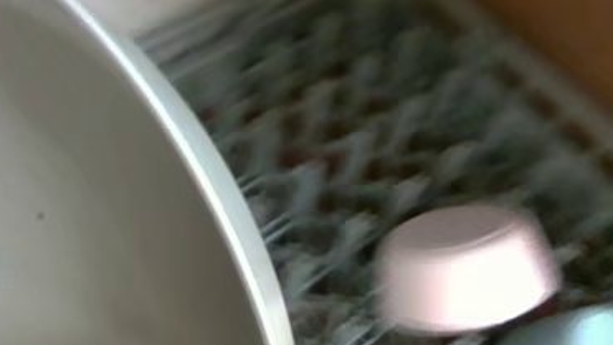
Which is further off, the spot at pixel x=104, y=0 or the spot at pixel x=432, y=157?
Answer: spot at pixel x=432, y=157
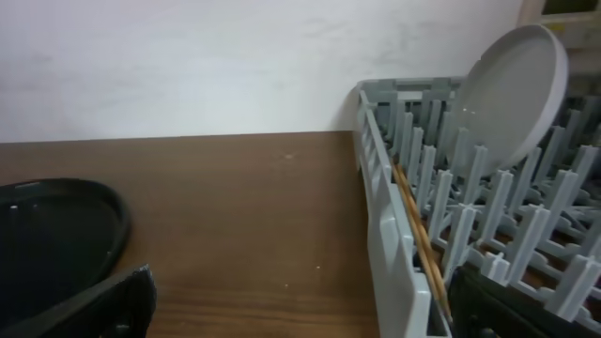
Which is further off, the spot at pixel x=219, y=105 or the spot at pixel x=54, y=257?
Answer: spot at pixel x=219, y=105
